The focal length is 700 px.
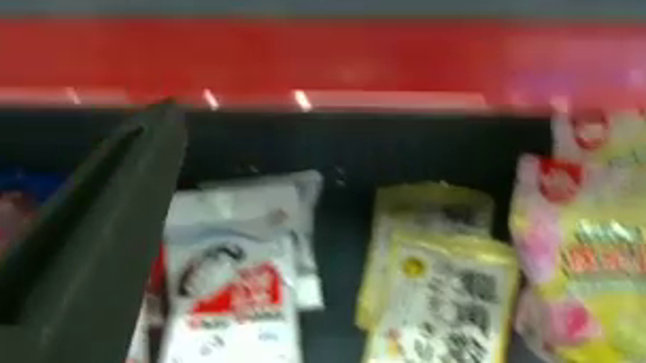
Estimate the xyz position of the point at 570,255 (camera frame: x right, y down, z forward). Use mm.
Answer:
(208, 63, 572)

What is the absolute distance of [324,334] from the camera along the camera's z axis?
69.1 cm

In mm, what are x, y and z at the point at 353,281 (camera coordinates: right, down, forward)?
(34, 104, 730)

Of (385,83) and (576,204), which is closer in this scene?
(385,83)

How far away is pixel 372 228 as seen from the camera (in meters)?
0.77

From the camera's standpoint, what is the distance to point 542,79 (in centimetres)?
31.1

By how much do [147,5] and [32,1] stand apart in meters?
0.06

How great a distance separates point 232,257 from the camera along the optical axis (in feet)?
2.34

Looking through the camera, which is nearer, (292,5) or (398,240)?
(292,5)

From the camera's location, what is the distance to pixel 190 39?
0.33 m

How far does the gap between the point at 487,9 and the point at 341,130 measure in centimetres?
47.4

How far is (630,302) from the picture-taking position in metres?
0.57

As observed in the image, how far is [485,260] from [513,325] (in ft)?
0.23

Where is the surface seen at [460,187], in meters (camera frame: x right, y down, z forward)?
(0.160, 0.008, 0.797)

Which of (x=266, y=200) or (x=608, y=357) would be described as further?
(x=266, y=200)

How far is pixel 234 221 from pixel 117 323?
64.7 cm

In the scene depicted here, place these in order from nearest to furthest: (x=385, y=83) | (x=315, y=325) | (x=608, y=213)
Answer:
(x=385, y=83) < (x=608, y=213) < (x=315, y=325)

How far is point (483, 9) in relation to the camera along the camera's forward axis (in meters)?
0.31

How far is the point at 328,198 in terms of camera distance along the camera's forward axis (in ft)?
2.67

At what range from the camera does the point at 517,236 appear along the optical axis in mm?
589

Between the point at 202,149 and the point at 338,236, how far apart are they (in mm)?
189

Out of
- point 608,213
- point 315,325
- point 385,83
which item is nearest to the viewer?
point 385,83

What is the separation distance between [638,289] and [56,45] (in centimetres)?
47.4
